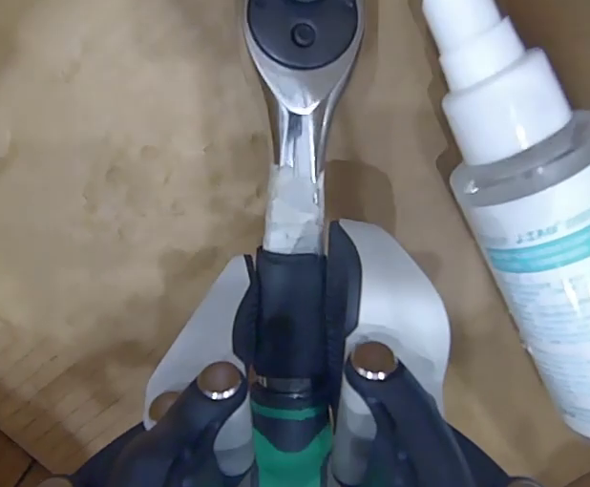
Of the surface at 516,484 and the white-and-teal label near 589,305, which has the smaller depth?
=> The surface at 516,484
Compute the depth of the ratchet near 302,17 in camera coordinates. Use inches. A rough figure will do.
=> 4 inches
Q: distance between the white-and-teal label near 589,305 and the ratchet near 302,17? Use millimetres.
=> 97 millimetres
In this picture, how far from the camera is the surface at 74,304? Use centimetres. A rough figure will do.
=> 15 centimetres
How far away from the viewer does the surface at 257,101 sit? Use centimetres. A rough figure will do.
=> 13 centimetres
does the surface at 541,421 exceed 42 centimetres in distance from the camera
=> Nope
